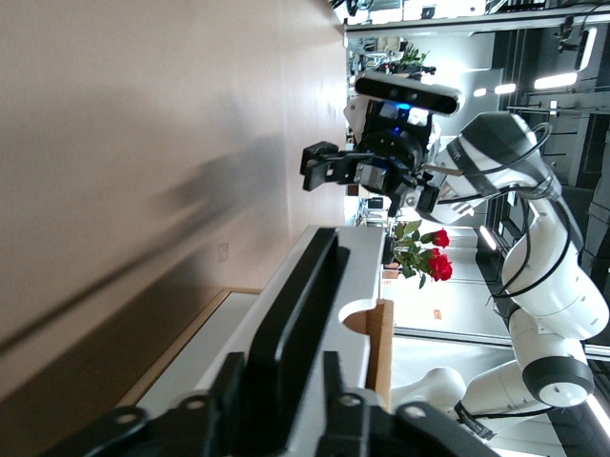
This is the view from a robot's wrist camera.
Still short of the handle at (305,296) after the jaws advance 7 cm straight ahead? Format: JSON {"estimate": false}
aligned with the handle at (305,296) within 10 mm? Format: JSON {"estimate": false}
